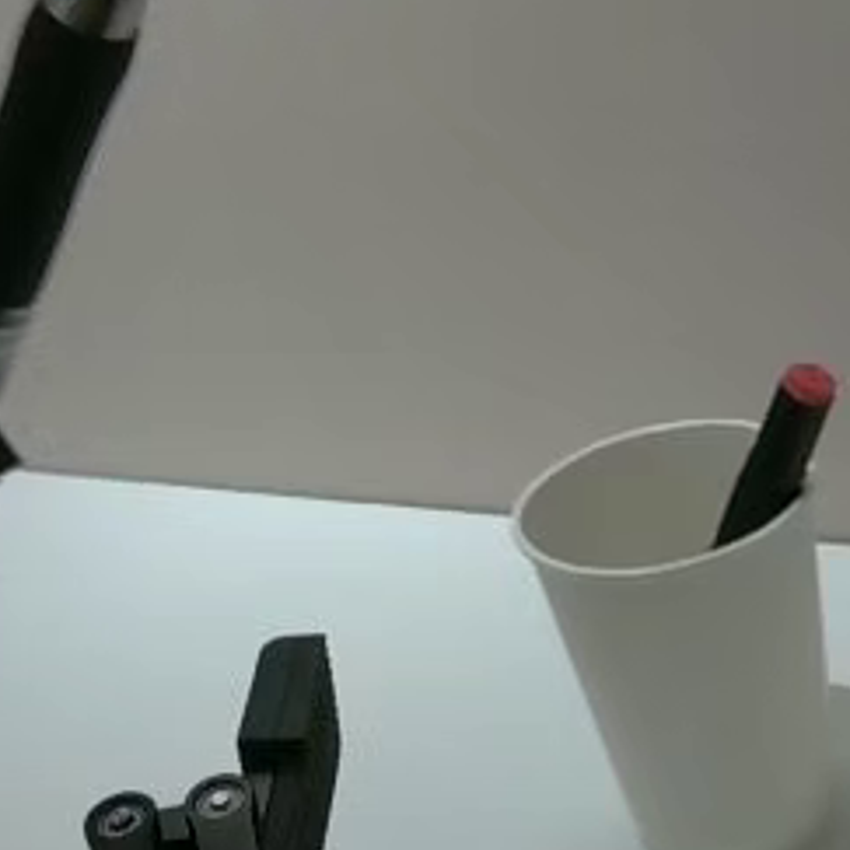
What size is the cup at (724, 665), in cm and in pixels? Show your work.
Physical size: about 12.7 cm
Endpoints: (630, 436), (797, 840)
Apparent size = sqrt((797 - 630)^2 + (840 - 436)^2) = 437 px
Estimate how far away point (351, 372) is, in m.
0.672
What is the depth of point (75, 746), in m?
0.547
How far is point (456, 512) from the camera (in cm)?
66.8
